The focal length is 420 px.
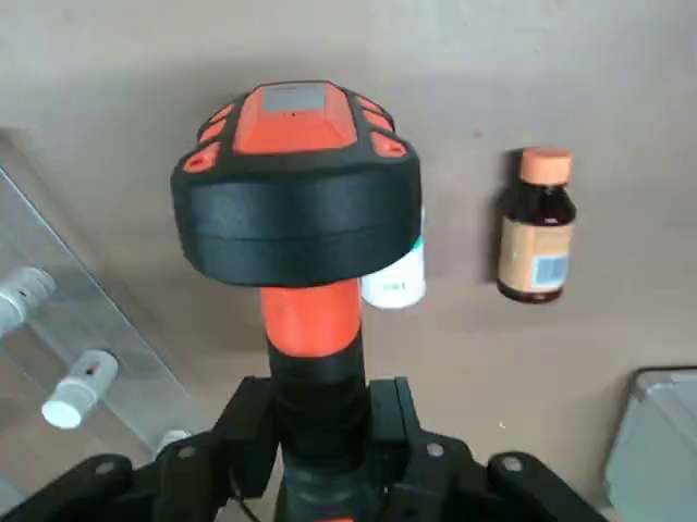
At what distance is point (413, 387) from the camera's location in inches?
14.85

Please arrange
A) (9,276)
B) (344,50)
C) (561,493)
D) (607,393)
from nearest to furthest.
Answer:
(561,493) → (344,50) → (9,276) → (607,393)

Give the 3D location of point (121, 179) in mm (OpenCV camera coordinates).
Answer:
(-156, -58, 284)

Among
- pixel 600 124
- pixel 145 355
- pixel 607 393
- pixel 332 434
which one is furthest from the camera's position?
pixel 607 393

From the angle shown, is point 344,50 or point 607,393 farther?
point 607,393

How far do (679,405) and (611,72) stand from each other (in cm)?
26.4

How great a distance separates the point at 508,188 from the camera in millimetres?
292

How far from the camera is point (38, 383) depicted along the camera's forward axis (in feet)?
1.20

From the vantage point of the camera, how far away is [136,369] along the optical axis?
14.20 inches

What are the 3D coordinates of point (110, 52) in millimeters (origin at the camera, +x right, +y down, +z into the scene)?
(-143, -126, 247)

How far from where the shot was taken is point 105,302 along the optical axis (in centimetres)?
32.9

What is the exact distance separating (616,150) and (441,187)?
0.391ft

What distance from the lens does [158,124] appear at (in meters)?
0.27

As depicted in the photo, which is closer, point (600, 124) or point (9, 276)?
point (600, 124)

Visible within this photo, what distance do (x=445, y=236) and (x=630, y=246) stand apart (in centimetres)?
14.1

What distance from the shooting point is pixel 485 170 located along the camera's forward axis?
0.28 m

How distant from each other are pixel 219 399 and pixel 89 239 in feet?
0.57

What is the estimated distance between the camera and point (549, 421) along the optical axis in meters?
0.40

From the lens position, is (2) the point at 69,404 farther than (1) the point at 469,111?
Yes

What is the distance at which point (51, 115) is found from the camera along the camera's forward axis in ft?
0.86

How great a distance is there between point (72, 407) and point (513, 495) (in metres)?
0.33

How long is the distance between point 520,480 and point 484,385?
1.007 feet

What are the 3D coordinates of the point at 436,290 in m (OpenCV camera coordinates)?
(0.066, 0.020, 0.330)
